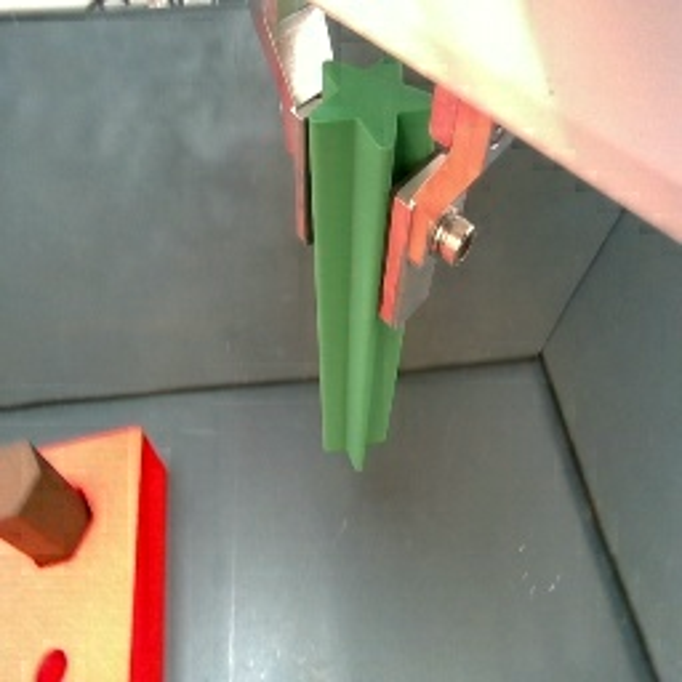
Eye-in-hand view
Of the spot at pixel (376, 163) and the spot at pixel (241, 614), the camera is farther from the spot at pixel (241, 614).
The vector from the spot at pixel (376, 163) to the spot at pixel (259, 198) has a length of 21.3 cm.
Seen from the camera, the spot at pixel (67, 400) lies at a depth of 33.0 cm.
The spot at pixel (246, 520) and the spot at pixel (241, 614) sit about 4.5 cm from each other.
